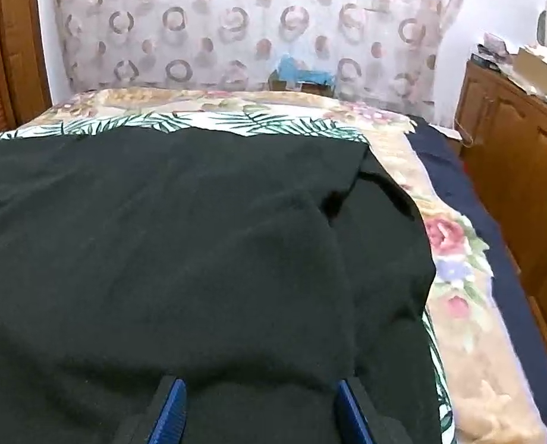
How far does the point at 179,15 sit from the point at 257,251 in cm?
200.8

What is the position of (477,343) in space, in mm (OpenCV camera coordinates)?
(314, 170, 476)

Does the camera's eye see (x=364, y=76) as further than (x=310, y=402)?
Yes

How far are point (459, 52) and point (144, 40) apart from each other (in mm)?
1715

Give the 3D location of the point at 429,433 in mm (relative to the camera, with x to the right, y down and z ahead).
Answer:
(56, 71, 105)

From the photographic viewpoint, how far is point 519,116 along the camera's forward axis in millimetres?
1257

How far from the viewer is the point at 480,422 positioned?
36.3 cm

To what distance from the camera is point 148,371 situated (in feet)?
0.373

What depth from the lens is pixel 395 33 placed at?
168.6cm

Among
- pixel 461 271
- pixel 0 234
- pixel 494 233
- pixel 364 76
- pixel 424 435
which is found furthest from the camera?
pixel 364 76

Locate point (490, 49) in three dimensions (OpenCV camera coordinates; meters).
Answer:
(1.101, -0.957, 1.524)

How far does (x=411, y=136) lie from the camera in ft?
3.688

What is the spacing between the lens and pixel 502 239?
71.7cm

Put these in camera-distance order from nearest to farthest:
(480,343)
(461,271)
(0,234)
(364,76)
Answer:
(0,234) < (480,343) < (461,271) < (364,76)

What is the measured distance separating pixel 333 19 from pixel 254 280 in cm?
193.5

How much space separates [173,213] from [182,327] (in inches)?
3.22

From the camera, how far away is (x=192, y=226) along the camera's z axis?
0.600 ft

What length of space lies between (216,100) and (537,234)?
124.0 centimetres

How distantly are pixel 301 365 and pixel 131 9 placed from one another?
7.132 ft

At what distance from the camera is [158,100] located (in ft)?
4.020

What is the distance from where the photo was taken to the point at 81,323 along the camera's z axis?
0.128 m

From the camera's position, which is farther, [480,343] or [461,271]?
[461,271]

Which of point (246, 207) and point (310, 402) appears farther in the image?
point (246, 207)
